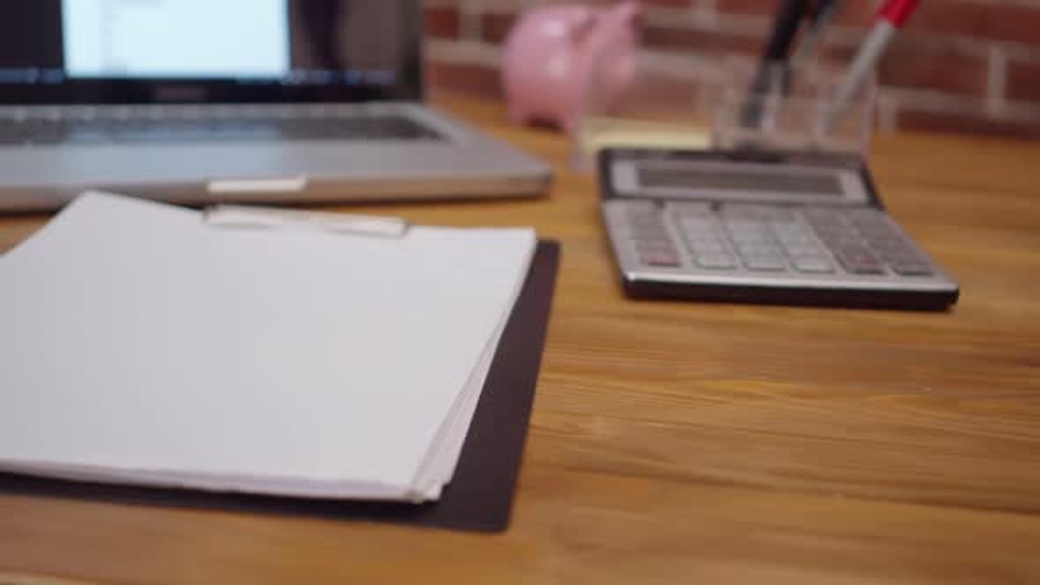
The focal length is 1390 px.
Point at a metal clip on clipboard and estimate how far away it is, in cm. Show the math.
Location: (305, 221)
Opposite edges: (203, 215), (408, 228)
Span in pixels = √((408 − 203)² + (228 − 215)²) = 205 px
True span ≈ 9.3 cm
Depth = focal length × true span ÷ span in pixels = 1390 × 9.3 ÷ 205 = 63.1 cm
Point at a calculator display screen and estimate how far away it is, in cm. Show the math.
Location: (742, 180)
Opposite edges: (640, 177), (841, 185)
Span in pixels = √((841 − 640)² + (185 − 177)²) = 201 px
True span ≈ 10.1 cm
Depth = focal length × true span ÷ span in pixels = 1390 × 10.1 ÷ 201 = 69.8 cm
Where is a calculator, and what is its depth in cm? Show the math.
Location: (762, 229)
Opposite edges: (603, 201), (956, 282)
Span in pixels = √((956 − 603)² + (282 − 201)²) = 362 px
True span ≈ 16.6 cm
Depth = focal length × true span ÷ span in pixels = 1390 × 16.6 ÷ 362 = 63.7 cm
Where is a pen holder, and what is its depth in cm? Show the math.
Location: (716, 108)
Opposite edges: (582, 104), (871, 108)
Span in pixels = √((871 − 582)² + (108 − 104)²) = 289 px
True span ≈ 17.0 cm
Depth = focal length × true span ÷ span in pixels = 1390 × 17.0 ÷ 289 = 81.8 cm
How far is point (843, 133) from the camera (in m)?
0.80
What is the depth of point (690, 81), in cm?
81.9
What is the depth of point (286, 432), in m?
0.48
